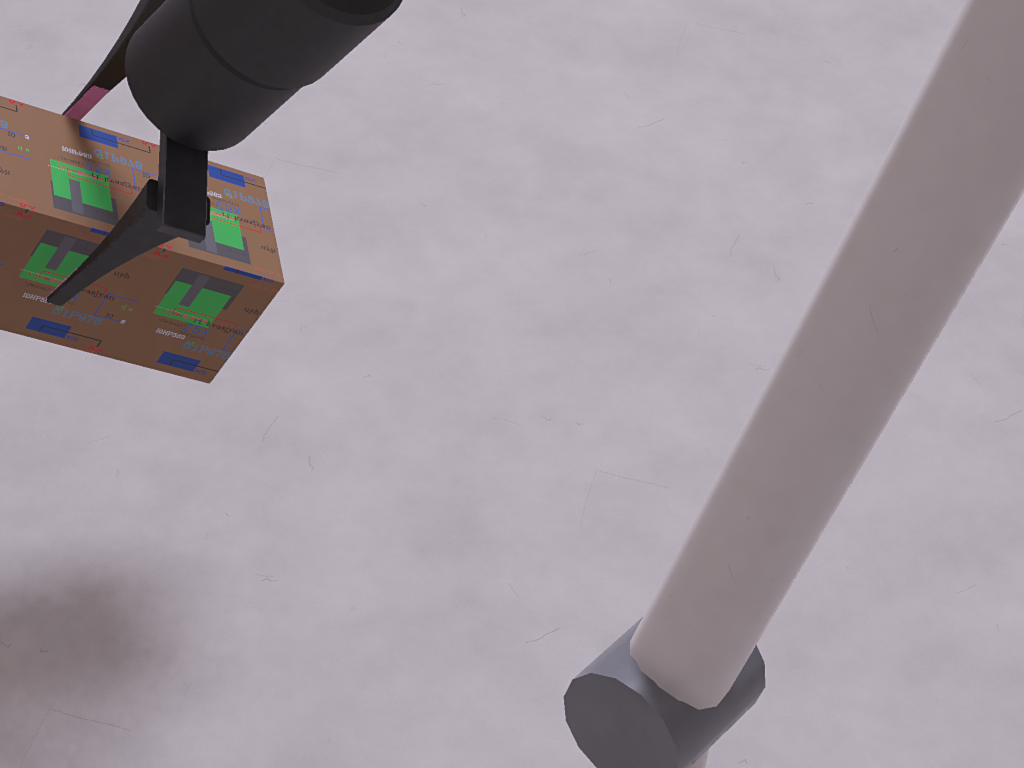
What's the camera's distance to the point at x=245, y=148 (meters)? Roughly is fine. 1.6
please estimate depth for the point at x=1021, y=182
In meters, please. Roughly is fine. 0.8
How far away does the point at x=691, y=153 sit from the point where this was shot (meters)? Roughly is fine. 1.6
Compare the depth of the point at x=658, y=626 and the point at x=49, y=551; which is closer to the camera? point at x=658, y=626
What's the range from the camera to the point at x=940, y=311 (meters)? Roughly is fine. 0.8
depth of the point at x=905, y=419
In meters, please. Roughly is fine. 1.4
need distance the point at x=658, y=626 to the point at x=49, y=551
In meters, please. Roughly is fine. 0.4
